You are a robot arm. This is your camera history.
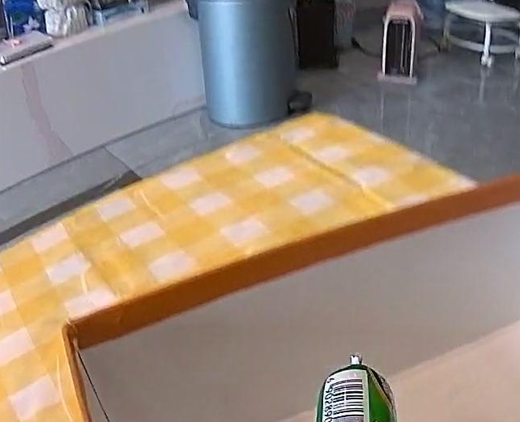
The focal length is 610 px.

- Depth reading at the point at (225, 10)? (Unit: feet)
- About 4.6ft
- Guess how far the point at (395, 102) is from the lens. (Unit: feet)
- About 5.3ft
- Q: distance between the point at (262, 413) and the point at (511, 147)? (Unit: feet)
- About 4.2ft
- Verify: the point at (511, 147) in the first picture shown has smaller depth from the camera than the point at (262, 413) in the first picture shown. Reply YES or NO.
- NO
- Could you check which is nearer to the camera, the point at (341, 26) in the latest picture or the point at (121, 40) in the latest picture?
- The point at (121, 40) in the latest picture
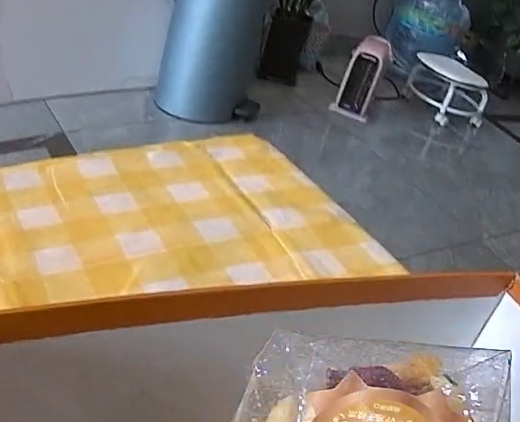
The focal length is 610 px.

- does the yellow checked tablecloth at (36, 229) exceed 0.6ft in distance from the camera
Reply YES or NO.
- YES
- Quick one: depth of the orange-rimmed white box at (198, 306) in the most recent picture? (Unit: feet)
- About 0.7ft
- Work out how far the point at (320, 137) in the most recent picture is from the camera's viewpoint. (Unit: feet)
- About 5.3ft
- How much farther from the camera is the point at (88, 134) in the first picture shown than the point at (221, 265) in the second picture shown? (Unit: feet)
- 3.6ft
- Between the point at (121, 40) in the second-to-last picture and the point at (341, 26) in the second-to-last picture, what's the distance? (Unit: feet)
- About 2.6ft
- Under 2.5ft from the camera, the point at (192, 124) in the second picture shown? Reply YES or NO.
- NO
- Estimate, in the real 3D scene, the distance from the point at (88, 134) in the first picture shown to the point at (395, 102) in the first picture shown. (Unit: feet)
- About 2.7ft
